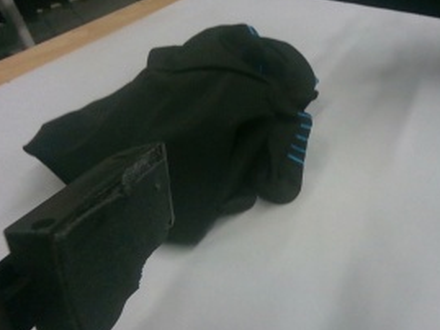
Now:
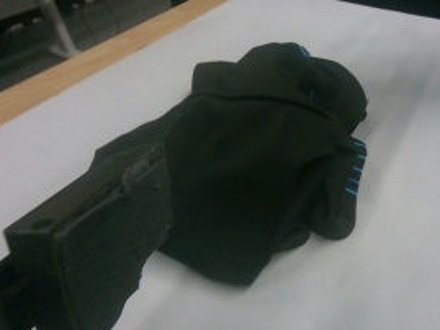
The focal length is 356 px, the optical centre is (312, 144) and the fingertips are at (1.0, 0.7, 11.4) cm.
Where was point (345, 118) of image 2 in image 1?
[294, 94]
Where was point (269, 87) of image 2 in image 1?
[213, 59]
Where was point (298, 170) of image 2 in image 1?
[235, 129]
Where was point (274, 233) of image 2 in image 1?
[217, 193]
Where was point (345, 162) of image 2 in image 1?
[287, 129]
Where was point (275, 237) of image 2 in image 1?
[218, 196]
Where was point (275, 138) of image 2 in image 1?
[215, 101]
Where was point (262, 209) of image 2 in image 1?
[203, 169]
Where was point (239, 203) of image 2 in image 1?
[181, 164]
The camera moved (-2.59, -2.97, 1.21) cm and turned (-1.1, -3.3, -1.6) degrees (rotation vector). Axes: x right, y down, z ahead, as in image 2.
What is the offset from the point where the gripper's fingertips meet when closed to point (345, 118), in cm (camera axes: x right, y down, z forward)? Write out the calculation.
In image 1: (294, 94)
Lens distortion: small
Without the rotation = (294, 94) rotated by (1.1, 3.3, 1.6) degrees = (316, 87)
Disparity in y = 87 - 118 = -31 px
Pixels from centre = 87 - 144 = -57 px
Depth = (focal length * move down - pixels from centre * move ahead) / disparity = (356 * (-2.97) - (-57) * 1.21) / (-31) = (-1057.32 - (-68.97)) / (-31) = -988.35 / (-31) = 31.9 cm
Right of the camera = (x - centre x) * depth / focal length = (345 - 312) * 31.9 / 356 = 3.0 cm
Down from the camera = (y - centre y) * depth / focal length = (118 - 144) * 31.9 / 356 = -2.3 cm
Offset = (right, down, depth) - fingertips = (3.0, -2.3, 31.9) - (1.0, 0.7, 11.4) = (2.0, -3.0, 20.5) cm
If I closed now, would that point be between the fingertips? no
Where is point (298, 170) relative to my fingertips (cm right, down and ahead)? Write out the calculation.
In image 1: (235, 129)
Lens distortion: small
Without the rotation = (235, 129) rotated by (1.1, 3.3, 1.6) degrees = (257, 121)
Disparity in y = 121 - 170 = -49 px
Pixels from centre = 121 - 144 = -23 px
Depth = (focal length * move down - pixels from centre * move ahead) / disparity = (356 * (-2.97) - (-23) * 1.21) / (-49) = (-1057.32 - (-27.83)) / (-49) = -1029.49 / (-49) = 21.0 cm
Right of the camera = (x - centre x) * depth / focal length = (298 - 312) * 21.0 / 356 = -0.8 cm
Down from the camera = (y - centre y) * depth / focal length = (170 - 144) * 21.0 / 356 = 1.5 cm
Offset = (right, down, depth) - fingertips = (-0.8, 1.5, 21.0) - (1.0, 0.7, 11.4) = (-1.8, 0.8, 9.6) cm
If I closed now, would that point be between the fingertips? no
